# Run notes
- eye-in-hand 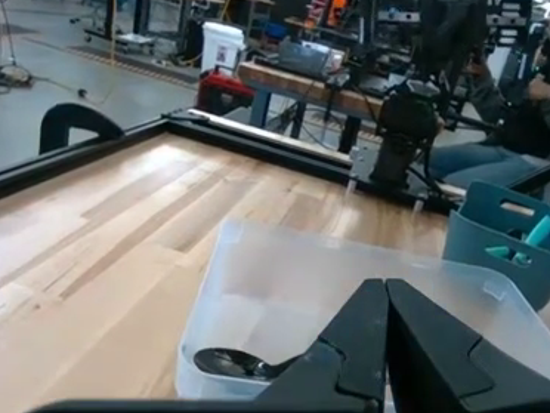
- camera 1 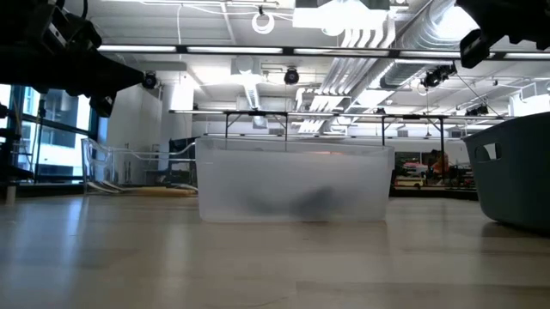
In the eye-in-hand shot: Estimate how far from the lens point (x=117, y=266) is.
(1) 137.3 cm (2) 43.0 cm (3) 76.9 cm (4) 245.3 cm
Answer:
2
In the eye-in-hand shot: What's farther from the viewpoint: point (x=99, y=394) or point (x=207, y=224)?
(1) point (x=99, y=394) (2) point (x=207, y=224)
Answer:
2
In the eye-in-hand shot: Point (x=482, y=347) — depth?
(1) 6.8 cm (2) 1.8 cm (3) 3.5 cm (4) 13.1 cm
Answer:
1
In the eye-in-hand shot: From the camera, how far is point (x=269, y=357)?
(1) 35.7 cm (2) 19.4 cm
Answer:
1
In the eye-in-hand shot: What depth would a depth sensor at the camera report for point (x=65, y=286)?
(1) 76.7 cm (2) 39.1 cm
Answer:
2
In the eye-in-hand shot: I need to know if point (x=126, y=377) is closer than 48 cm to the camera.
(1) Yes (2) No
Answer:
1
